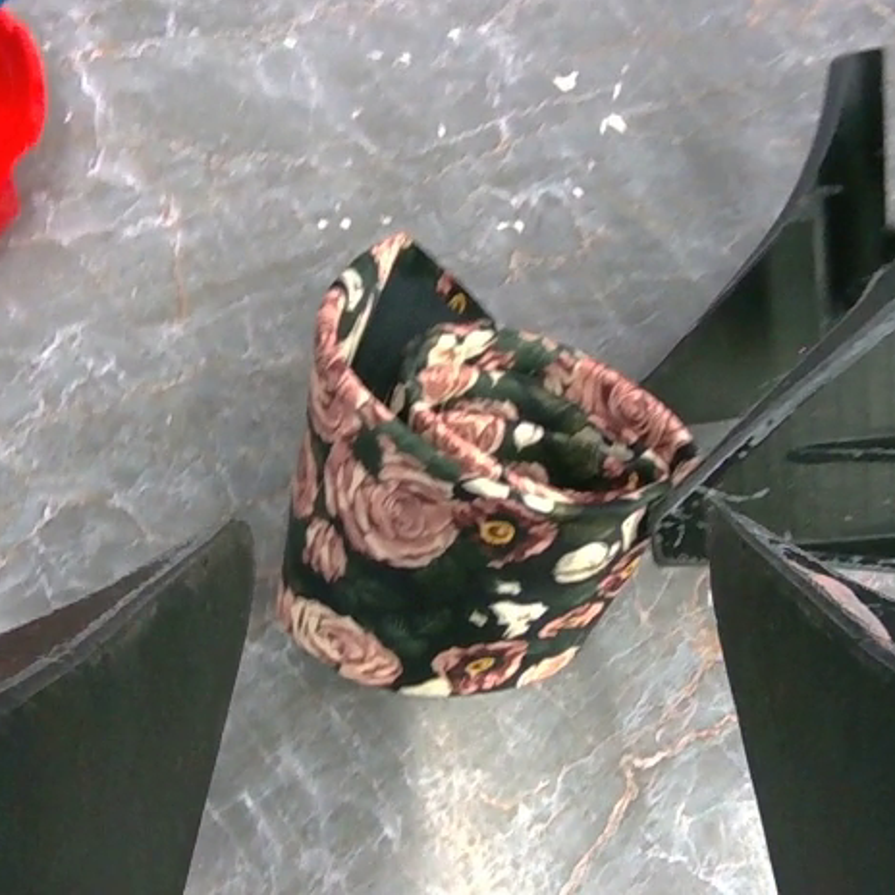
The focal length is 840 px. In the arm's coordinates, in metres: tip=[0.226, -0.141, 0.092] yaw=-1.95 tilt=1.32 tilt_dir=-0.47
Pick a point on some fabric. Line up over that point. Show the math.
Fabric: at (417, 485)
Going straight down, the gripper lands at: (438, 573)
Gap right in the picture ≈ -0.008 m
Gap up in the picture ≈ 0.014 m
Picture right, in the arm's axes = (cos(yaw), sin(yaw)) = (cos(-1.95), sin(-1.95)) = (-0.370, -0.929)
Picture up, in the arm's axes = (-sin(yaw), cos(yaw)) = (0.929, -0.370)
Move = gap right · picture right + gap up · picture up = -0.008 · (-0.370, -0.929) + 0.014 · (0.929, -0.370) = (0.016, 0.002) m
Goal = tip + move = (0.226, -0.141) + (0.016, 0.002) = (0.242, -0.139) m
Distance to move = √(0.016² + 0.002²) = 0.016 m
Already lined up (within 0.02 m)? 0.016 < 0.02, so yes
